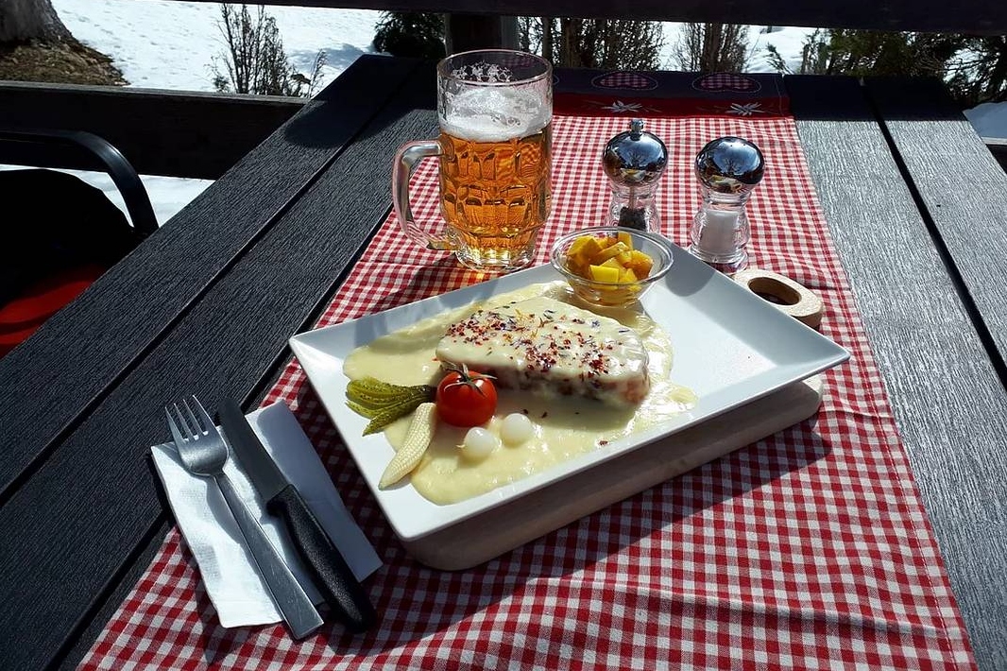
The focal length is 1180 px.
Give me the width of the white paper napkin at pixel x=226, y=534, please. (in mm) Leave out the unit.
103
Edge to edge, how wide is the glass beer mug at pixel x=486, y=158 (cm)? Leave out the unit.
11.6
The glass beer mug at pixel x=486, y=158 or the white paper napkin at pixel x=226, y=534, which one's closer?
white paper napkin
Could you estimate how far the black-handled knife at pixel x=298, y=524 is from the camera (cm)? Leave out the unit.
63.0
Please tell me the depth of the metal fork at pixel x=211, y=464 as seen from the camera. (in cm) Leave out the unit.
67.8
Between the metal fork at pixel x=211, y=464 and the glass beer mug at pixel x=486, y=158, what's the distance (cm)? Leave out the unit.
32.9
